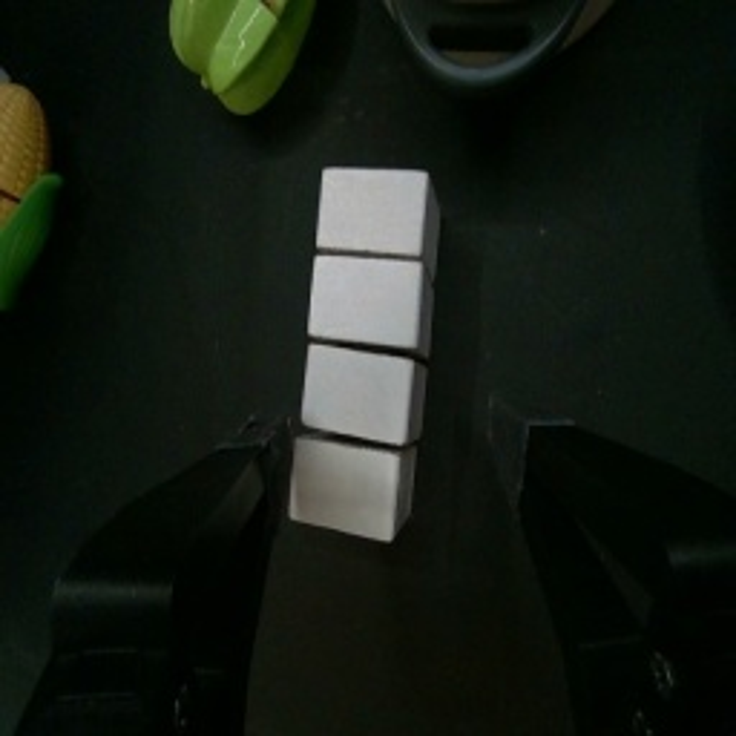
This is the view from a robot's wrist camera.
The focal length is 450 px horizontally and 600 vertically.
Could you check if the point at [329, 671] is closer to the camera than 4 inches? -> no
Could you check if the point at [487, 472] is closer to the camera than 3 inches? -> no
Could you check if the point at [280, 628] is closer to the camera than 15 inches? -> yes
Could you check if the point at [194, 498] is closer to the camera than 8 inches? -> yes
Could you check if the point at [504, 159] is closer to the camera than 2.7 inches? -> no
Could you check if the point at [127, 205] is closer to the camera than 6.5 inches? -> no
